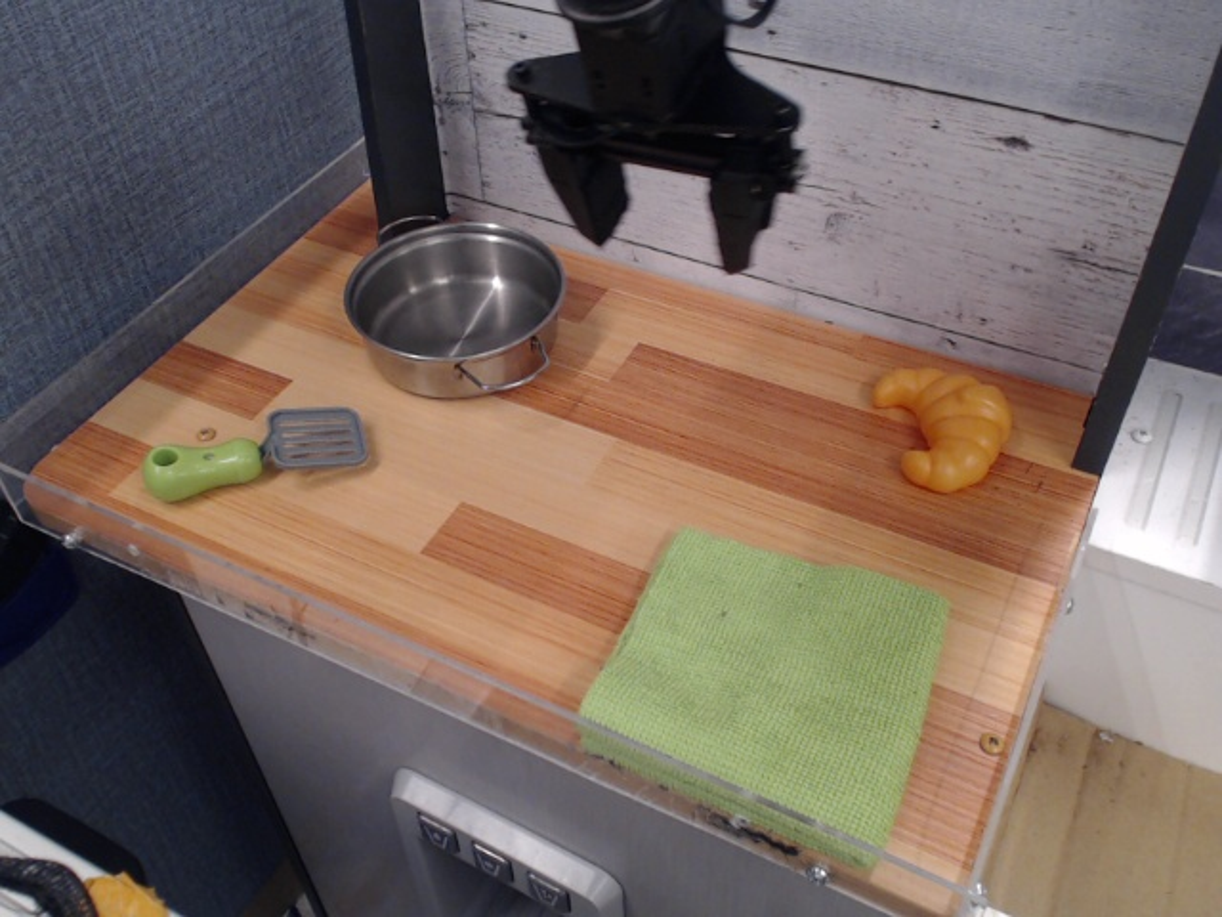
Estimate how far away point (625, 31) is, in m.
0.325
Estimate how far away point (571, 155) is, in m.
0.391
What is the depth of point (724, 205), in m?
0.376
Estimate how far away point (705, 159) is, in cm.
37.6
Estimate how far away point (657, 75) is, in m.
0.344
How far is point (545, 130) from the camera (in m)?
0.392
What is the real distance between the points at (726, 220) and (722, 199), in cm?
1.0
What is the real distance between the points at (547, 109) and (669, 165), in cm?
4.6
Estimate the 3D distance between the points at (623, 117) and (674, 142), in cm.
2.3
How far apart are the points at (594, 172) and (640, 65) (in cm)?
7.1
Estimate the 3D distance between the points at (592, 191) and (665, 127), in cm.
5.7
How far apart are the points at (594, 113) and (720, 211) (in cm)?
5.1
